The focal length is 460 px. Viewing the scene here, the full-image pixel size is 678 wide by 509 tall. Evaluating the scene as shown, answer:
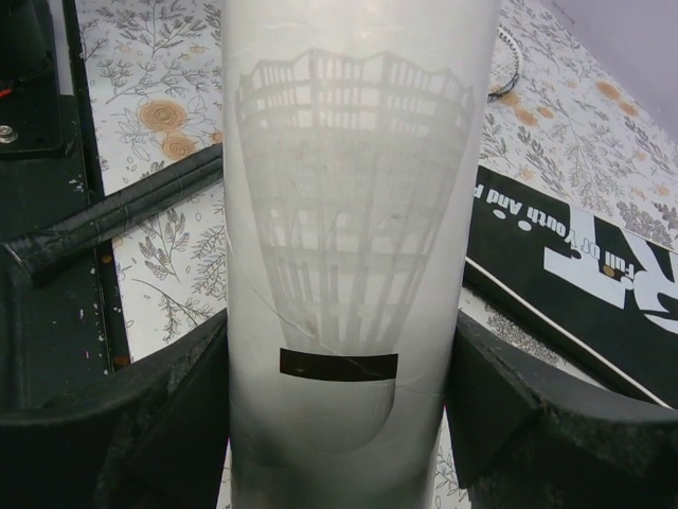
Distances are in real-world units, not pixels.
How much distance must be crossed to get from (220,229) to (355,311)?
27.2 cm

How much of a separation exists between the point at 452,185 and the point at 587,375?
0.334 metres

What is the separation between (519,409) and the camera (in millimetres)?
78

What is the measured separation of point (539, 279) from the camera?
1.229ft

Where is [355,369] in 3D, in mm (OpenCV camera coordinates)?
(3, 24, 96)

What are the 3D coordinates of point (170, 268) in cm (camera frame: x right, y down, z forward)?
(-11.7, 1.0, 31.8)

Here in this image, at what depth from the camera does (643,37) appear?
650 mm

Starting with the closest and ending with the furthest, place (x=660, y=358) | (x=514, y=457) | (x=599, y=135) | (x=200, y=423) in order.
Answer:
(x=514, y=457), (x=200, y=423), (x=660, y=358), (x=599, y=135)

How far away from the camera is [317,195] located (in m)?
0.087

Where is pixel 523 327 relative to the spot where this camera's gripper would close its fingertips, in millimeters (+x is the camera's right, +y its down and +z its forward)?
(148, 38, 216)

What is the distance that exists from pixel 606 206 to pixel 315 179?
503mm

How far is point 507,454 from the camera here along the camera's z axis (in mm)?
83

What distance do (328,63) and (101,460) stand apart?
0.072 m

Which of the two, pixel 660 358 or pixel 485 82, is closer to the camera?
pixel 485 82

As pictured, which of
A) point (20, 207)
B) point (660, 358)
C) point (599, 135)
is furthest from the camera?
point (599, 135)

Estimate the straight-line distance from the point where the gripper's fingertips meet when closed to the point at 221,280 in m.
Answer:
0.193

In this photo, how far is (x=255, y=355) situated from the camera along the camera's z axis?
0.101 metres

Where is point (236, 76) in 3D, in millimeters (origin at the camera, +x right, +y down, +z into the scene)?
(-20, -35, 90)

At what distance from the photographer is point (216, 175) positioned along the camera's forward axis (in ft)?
1.184

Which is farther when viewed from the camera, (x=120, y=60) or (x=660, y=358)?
(x=120, y=60)

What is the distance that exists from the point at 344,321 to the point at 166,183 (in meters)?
0.279

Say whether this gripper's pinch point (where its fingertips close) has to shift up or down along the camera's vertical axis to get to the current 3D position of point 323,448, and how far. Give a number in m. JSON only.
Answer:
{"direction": "down", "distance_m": 0.022}

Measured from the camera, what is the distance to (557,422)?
6.4 cm

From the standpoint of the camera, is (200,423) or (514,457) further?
(200,423)

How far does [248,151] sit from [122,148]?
1.060ft

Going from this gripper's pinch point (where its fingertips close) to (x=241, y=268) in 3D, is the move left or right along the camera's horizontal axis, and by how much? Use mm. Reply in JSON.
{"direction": "left", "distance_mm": 21}

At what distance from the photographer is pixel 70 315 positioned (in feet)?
0.924
